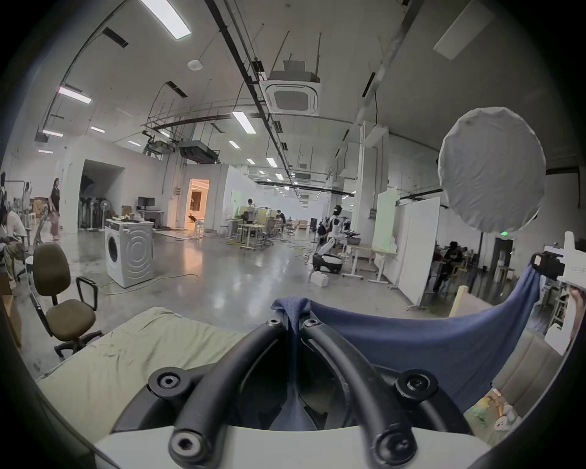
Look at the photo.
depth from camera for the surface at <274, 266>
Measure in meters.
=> About 3.89 meters
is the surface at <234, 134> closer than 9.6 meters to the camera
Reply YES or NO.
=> YES
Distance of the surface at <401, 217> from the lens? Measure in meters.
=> About 3.36 meters
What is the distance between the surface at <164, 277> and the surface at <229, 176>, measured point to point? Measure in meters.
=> About 5.39 meters
